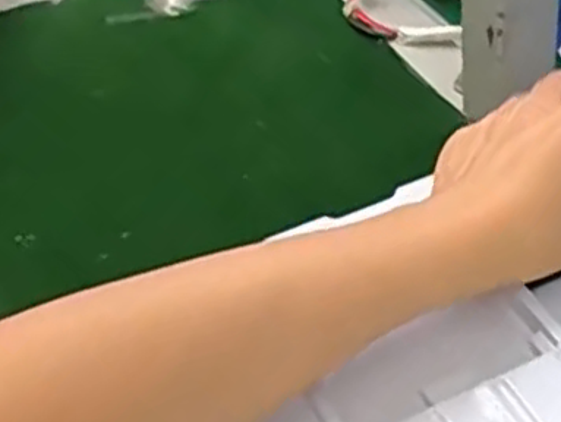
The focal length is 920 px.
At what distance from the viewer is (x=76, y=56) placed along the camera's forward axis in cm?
64.2

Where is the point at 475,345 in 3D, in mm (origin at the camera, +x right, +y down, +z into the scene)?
(83, 57, 381)

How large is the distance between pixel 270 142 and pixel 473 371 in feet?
0.790

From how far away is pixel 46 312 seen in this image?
0.314 metres

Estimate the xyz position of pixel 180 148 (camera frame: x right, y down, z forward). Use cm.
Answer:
(-5.7, -3.6, 54.2)

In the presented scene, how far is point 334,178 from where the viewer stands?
1.853ft

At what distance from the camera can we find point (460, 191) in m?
0.371

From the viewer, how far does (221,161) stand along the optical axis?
1.796 ft

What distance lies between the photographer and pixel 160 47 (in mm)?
644

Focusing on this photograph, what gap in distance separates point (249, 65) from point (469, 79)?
150 mm

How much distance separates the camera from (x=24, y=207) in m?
0.529

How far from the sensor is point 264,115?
575 mm

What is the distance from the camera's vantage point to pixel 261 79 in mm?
593

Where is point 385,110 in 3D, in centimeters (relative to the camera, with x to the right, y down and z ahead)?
(6.8, -6.4, 58.6)
